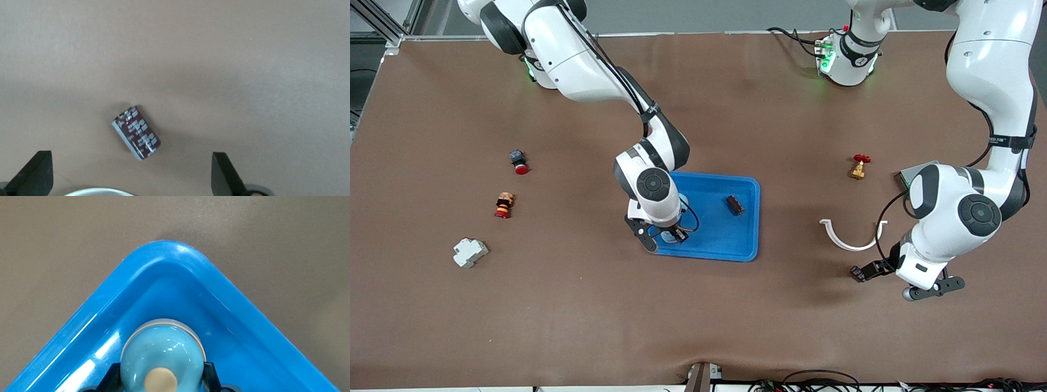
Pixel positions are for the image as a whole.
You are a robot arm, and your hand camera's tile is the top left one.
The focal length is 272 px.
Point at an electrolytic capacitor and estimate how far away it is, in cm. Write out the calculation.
Location: (136, 133)
Edges: (121, 112), (152, 155)
Apparent span = √((152 − 121)² + (155 − 112)²) = 53 px
Physical span ≈ 5.0 cm
Distance = focal length × physical span / apparent span = 272 × 5.0 / 53 = 25.7 cm
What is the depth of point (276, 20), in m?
0.289
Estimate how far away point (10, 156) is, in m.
0.281
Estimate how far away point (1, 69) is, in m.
0.279
